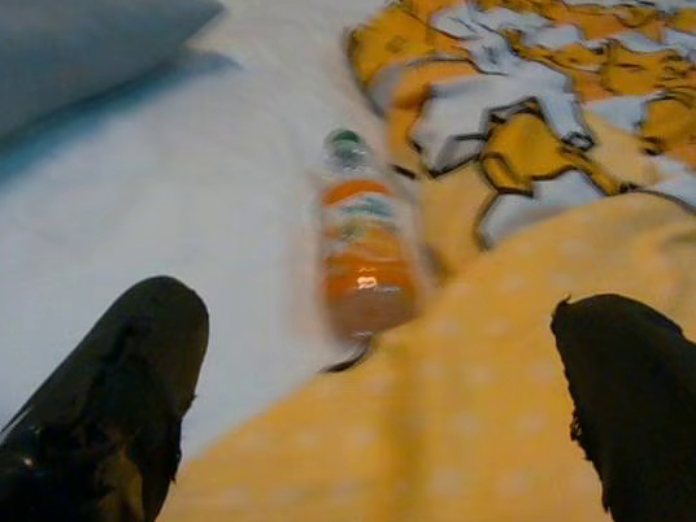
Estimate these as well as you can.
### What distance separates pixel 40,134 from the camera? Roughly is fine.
46 cm.

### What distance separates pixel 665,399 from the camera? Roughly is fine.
7 cm.

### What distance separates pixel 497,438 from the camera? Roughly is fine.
22 cm.

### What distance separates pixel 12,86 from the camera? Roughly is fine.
39 cm.

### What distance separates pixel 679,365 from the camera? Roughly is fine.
7 cm.

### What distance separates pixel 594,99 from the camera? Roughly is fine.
57 cm.

